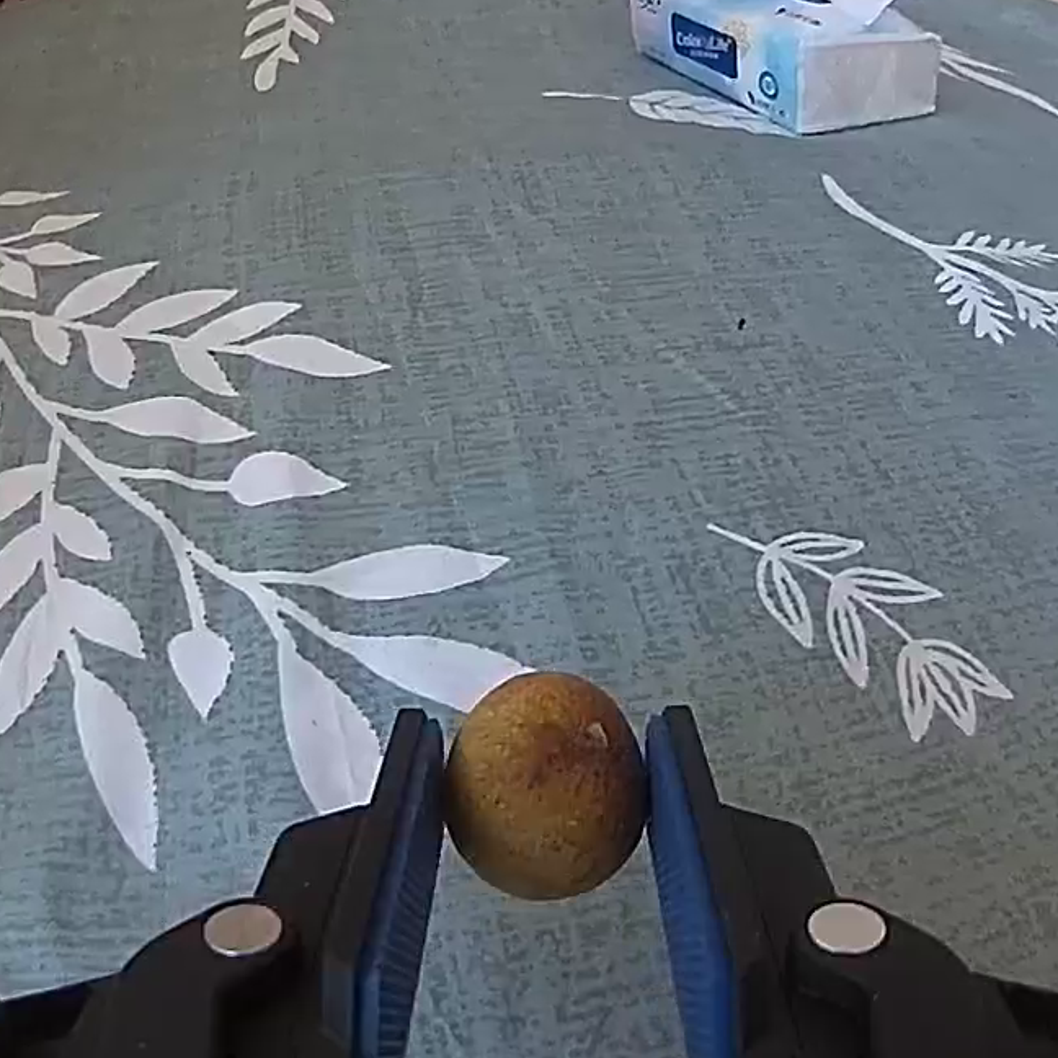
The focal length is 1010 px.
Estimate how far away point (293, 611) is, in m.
0.21
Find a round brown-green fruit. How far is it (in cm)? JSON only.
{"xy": [549, 771], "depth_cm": 11.4}
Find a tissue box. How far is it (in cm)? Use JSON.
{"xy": [730, 26], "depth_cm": 39.9}
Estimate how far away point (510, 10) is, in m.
0.48
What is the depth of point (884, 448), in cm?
25.4
